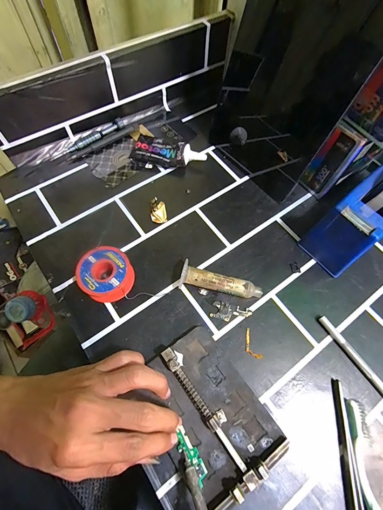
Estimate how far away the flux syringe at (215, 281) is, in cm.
28.4
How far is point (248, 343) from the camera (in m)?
0.266
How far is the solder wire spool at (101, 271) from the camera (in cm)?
28.1
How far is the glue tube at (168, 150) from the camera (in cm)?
35.8
